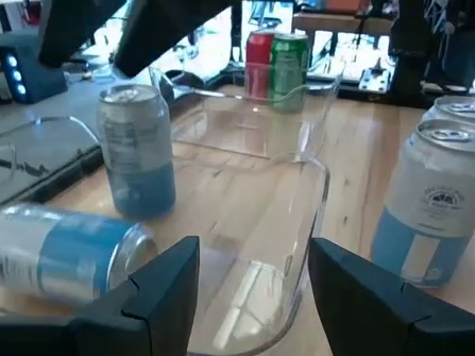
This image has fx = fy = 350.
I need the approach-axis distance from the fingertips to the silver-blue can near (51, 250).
10 centimetres

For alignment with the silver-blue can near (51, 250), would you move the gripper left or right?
left

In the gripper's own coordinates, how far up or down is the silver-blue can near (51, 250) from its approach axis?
down 5 centimetres

